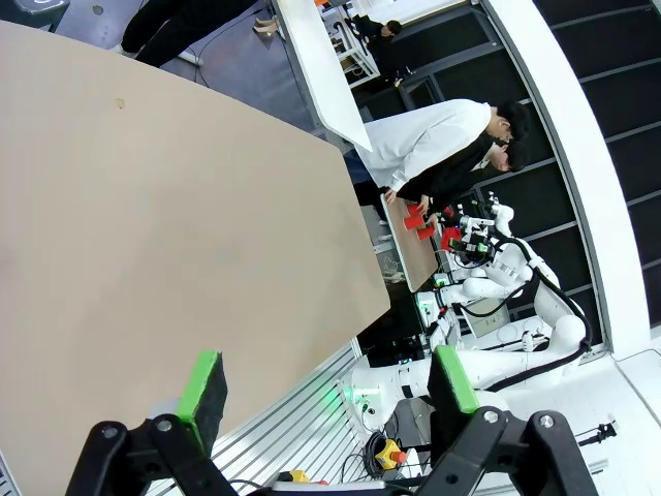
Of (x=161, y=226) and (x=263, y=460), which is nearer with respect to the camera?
(x=161, y=226)

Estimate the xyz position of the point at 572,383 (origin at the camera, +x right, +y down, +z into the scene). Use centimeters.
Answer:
(260.8, 138.5, 326.1)

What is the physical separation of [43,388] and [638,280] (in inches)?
184.12

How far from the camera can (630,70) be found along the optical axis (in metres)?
2.822

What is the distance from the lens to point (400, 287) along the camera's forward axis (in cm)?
220.5

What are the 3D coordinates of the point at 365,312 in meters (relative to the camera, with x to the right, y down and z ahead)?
(0.101, 0.163, 1.041)

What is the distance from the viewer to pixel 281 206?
0.797m

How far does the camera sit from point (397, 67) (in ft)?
12.967

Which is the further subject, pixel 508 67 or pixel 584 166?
pixel 508 67

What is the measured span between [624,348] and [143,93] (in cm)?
475.8

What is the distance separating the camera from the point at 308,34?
4.833ft

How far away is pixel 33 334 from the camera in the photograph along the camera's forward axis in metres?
0.277

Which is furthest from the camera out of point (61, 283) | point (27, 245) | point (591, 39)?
point (591, 39)

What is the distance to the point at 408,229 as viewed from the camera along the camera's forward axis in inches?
91.44

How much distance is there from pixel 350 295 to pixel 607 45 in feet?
14.227

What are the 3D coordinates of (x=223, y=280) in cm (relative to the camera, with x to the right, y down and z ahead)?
(-16.4, 4.1, 56.7)

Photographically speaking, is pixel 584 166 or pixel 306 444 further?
pixel 584 166

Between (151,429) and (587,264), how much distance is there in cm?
458.3

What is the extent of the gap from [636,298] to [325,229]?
13.477ft

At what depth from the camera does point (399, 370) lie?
106.7cm

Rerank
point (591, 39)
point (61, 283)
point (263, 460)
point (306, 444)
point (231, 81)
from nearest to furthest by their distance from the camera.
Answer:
point (61, 283), point (263, 460), point (306, 444), point (231, 81), point (591, 39)

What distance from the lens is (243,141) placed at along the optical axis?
2.414 ft

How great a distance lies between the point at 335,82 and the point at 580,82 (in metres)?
3.295
